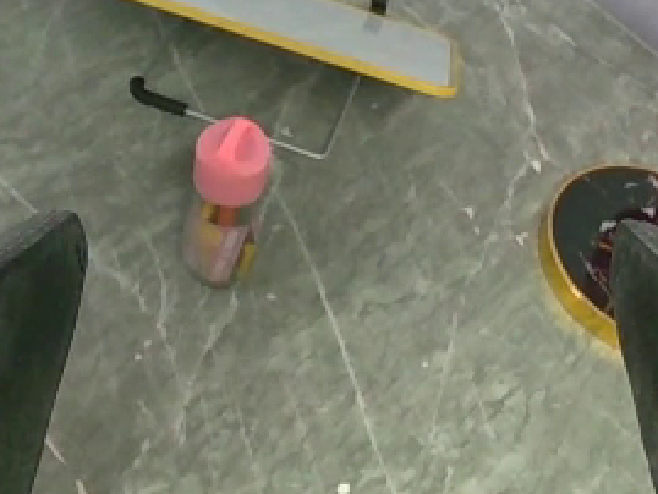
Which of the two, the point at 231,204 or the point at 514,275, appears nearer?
the point at 231,204

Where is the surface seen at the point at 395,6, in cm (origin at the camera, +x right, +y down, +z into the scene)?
(5.7, -20.8, 80.9)

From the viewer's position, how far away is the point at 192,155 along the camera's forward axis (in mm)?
682

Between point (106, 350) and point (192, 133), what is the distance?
0.589 ft

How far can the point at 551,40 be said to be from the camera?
2.688ft

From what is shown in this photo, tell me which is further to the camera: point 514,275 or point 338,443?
point 514,275

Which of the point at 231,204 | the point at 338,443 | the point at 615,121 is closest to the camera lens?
the point at 231,204

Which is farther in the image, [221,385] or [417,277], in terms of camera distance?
[417,277]

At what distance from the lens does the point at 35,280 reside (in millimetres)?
135

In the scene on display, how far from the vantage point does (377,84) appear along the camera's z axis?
752 mm

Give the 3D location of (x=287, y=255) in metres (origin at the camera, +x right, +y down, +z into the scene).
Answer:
(-0.028, 0.004, 0.651)

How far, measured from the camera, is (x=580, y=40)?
0.826 metres

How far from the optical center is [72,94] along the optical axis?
0.694m

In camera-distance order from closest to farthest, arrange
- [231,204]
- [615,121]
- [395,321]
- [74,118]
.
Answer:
[231,204]
[395,321]
[74,118]
[615,121]

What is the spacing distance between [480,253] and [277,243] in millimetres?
144

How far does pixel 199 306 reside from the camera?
61.9 cm

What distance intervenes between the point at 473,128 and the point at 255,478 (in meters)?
0.325

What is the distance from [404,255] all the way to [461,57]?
21.1 centimetres

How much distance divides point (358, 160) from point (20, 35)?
273 mm

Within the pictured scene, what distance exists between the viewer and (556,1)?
852 millimetres

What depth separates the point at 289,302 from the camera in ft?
2.074

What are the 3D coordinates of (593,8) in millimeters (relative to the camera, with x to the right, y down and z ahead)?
(243, -218, 854)
